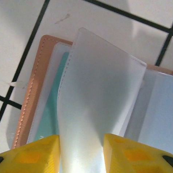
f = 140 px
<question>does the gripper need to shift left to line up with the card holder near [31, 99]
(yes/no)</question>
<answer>Yes</answer>
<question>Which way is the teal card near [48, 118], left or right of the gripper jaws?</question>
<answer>Left</answer>
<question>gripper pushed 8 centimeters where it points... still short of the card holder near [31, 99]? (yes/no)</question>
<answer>No</answer>
